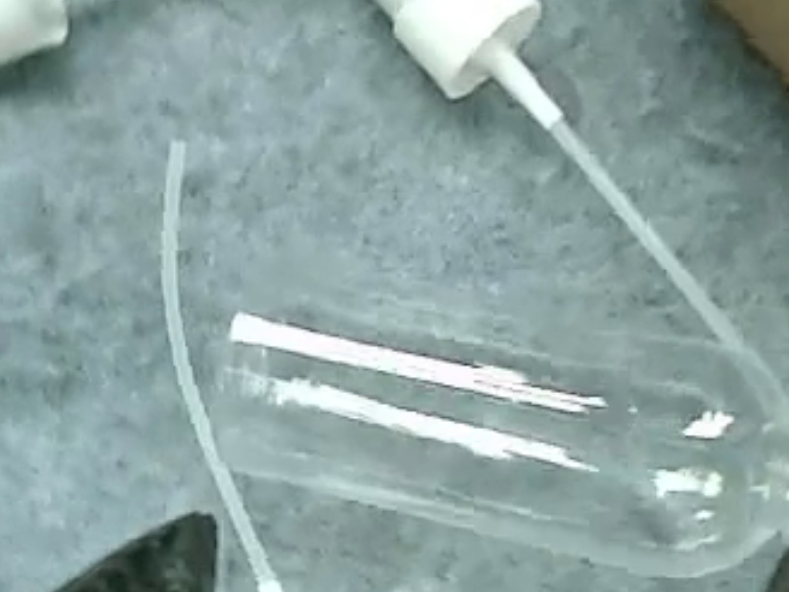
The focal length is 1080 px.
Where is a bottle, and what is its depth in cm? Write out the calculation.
Location: (631, 453)
Edges: (540, 544), (570, 330)
Span in pixels = sqrt((570 - 540)**2 + (544 - 330)**2) = 216 px
Real span ~ 4.2 cm
Depth = focal length * real span / span in pixels = 1080 * 4.2 / 216 = 21.0 cm
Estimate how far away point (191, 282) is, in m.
0.23
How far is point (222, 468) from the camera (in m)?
0.23
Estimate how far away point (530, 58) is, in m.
0.21
